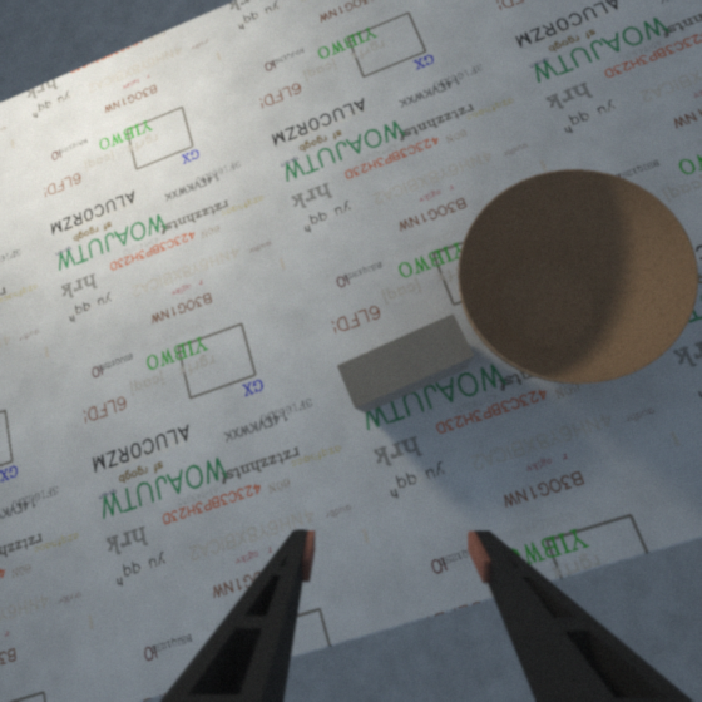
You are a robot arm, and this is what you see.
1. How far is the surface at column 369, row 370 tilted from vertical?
90 deg
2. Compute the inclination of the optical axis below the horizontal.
76 deg
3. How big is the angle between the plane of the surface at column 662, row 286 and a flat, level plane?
67 deg
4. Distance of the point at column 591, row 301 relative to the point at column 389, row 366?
19 centimetres
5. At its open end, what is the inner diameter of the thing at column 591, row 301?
16 centimetres
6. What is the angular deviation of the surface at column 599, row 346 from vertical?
39 deg
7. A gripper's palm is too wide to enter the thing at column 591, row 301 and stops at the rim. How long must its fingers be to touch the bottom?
8 centimetres
